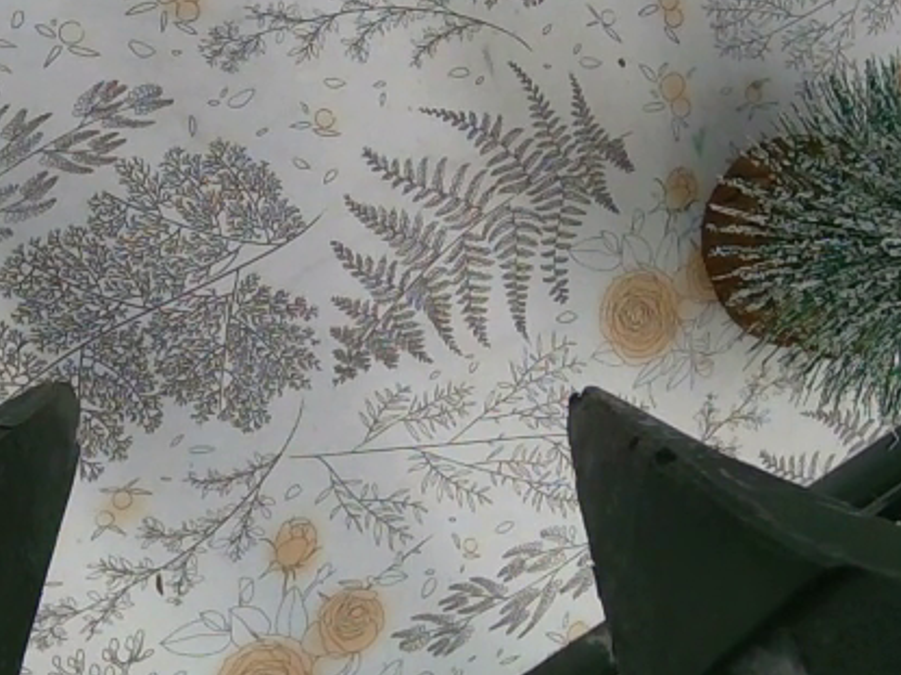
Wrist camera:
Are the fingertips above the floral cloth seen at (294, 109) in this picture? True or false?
false
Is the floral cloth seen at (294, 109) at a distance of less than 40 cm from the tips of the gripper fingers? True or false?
true
